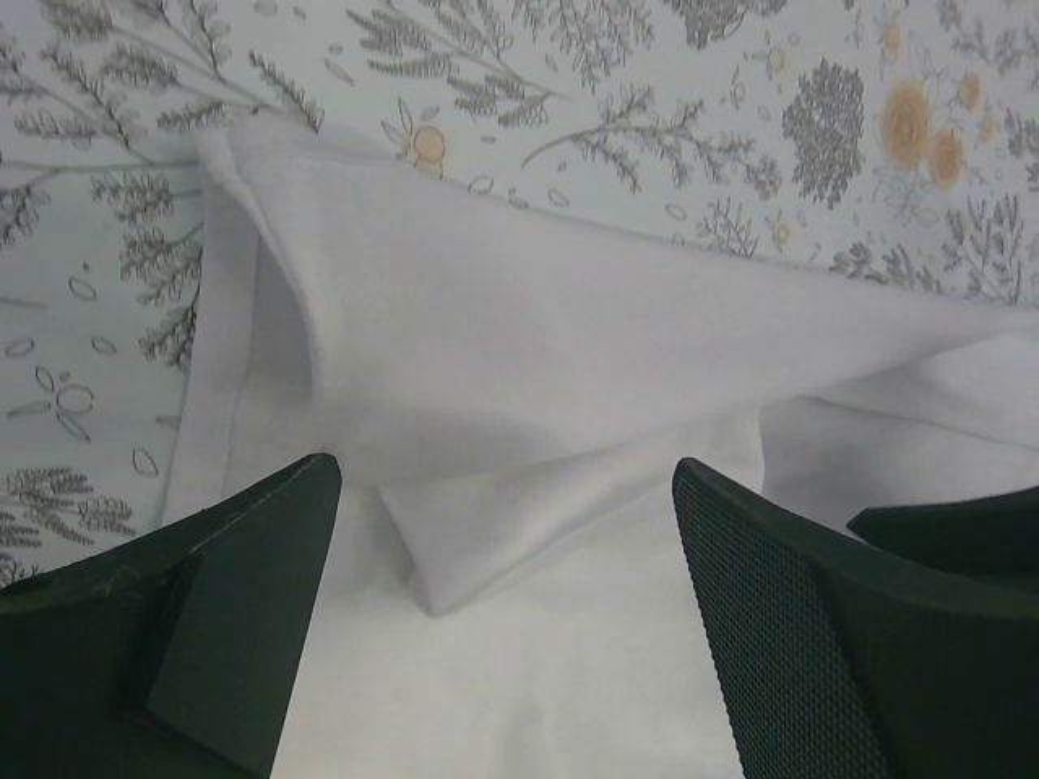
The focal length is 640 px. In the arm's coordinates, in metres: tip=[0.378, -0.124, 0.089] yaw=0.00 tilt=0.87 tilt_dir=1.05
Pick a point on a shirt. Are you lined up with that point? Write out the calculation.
Shirt: pixel (536, 325)
Going straight down, the gripper lands at: (411, 430)
Error right in the image ≈ 0.044 m
Error up in the image ≈ 0.031 m
Image right, in the arm's axes = (cos(yaw), sin(yaw)) = (cos(0.00), sin(0.00)) = (1.000, 0.000)
Image up, in the arm's axes = (-sin(yaw), cos(yaw)) = (0.000, 1.000)
Move = error right × image right + error up × image up = 0.044 × (1.000, 0.000) + 0.031 × (0.000, 1.000) = (0.044, 0.031) m
Target = tip + move = (0.378, -0.124) + (0.044, 0.031) = (0.422, -0.093) m
Distance to move = √(0.044² + 0.031²) = 0.054 m
Lined up (within 0.02 m)? 0.054 ≥ 0.02, so no
